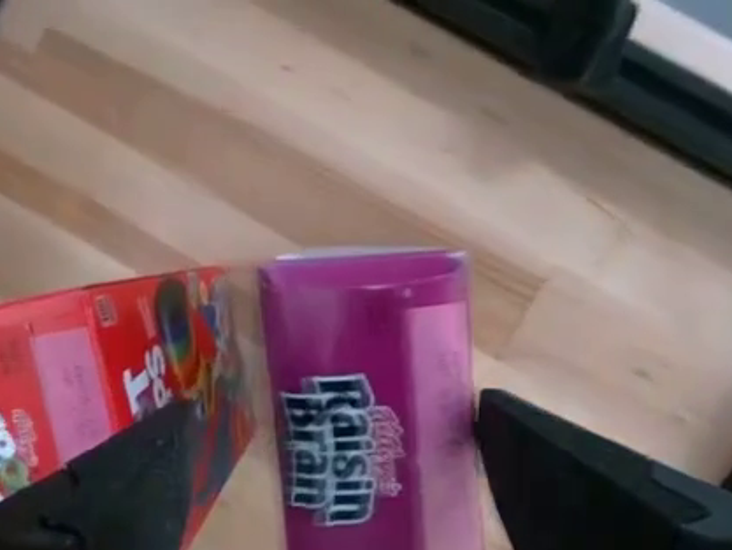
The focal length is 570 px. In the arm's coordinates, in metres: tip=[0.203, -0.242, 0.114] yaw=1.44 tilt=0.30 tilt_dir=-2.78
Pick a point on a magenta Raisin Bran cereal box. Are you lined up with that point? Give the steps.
Magenta Raisin Bran cereal box: pixel (366, 310)
Going straight down, the gripper lands at: (342, 414)
Offset right in the picture ≈ 0.004 m
Offset up in the picture ≈ 0.021 m
Picture right, in the arm's axes = (cos(yaw), sin(yaw)) = (cos(1.44), sin(1.44)) = (0.130, 0.991)
Picture up, in the arm's axes = (-sin(yaw), cos(yaw)) = (-0.991, 0.130)
Move = offset right * picture right + offset up * picture up = 0.004 * (0.130, 0.991) + 0.021 * (-0.991, 0.130) = (-0.020, 0.007) m
Target = tip + move = (0.203, -0.242) + (-0.020, 0.007) = (0.183, -0.235) m
Length of the move = sqrt((-0.020)^2 + 0.007^2) = 0.021 m
Lined up (within 0.02 m)? 0.021 >= 0.02, so no
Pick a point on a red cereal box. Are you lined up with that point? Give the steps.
Red cereal box: pixel (50, 368)
Going straight down, the gripper lands at: (342, 414)
Offset right in the picture ≈ -0.061 m
Offset up in the picture ≈ 0.007 m
Picture right, in the arm's axes = (cos(yaw), sin(yaw)) = (cos(1.44), sin(1.44)) = (0.130, 0.991)
Picture up, in the arm's axes = (-sin(yaw), cos(yaw)) = (-0.991, 0.130)
Move = offset right * picture right + offset up * picture up = -0.061 * (0.130, 0.991) + 0.007 * (-0.991, 0.130) = (-0.015, -0.060) m
Target = tip + move = (0.203, -0.242) + (-0.015, -0.060) = (0.188, -0.302) m
Length of the move = sqrt((-0.015)^2 + (-0.060)^2) = 0.062 m
Lined up (within 0.02 m)? 0.062 >= 0.02, so no
